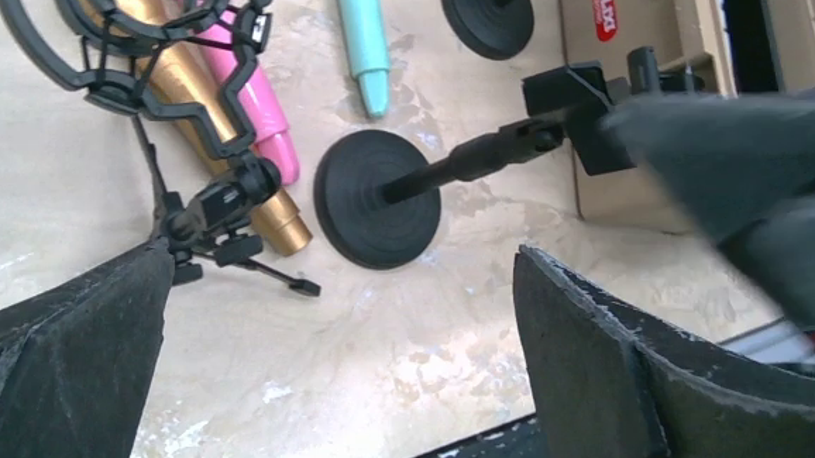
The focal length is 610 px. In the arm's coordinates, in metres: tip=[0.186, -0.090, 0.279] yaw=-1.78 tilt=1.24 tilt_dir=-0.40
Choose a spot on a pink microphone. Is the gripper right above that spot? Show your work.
Pink microphone: pixel (272, 140)
Spot straight below the gripper: (144, 324)
Offset right in the image: about 0.065 m
Offset up in the image: about 0.125 m
Image right, in the arm's axes = (cos(yaw), sin(yaw)) = (cos(-1.78), sin(-1.78)) = (-0.208, -0.978)
Image up, in the arm's axes = (-sin(yaw), cos(yaw)) = (0.978, -0.208)
Move = offset right * image right + offset up * image up = 0.065 * (-0.208, -0.978) + 0.125 * (0.978, -0.208) = (0.109, -0.090) m
New position = tip + move = (0.186, -0.090) + (0.109, -0.090) = (0.295, -0.180) m
Distance to move = sqrt(0.109^2 + (-0.090)^2) = 0.141 m
Lined up (within 0.02 m)? 0.141 >= 0.02, so no
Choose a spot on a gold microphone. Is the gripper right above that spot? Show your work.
Gold microphone: pixel (181, 83)
Spot straight below the gripper: (144, 324)
Offset right in the image: about -0.003 m
Offset up in the image: about 0.147 m
Image right, in the arm's axes = (cos(yaw), sin(yaw)) = (cos(-1.78), sin(-1.78)) = (-0.208, -0.978)
Image up, in the arm's axes = (-sin(yaw), cos(yaw)) = (0.978, -0.208)
Move = offset right * image right + offset up * image up = -0.003 * (-0.208, -0.978) + 0.147 * (0.978, -0.208) = (0.144, -0.028) m
New position = tip + move = (0.186, -0.090) + (0.144, -0.028) = (0.330, -0.118) m
Distance to move = sqrt(0.144^2 + (-0.028)^2) = 0.147 m
Lined up (within 0.02 m)? 0.147 >= 0.02, so no
